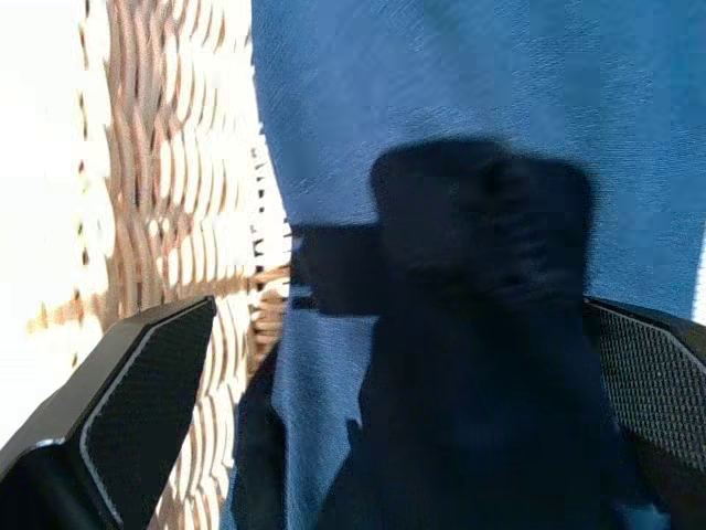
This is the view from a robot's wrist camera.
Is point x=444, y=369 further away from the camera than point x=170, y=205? No
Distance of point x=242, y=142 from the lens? 5.6 inches
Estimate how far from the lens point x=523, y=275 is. 3.6 inches
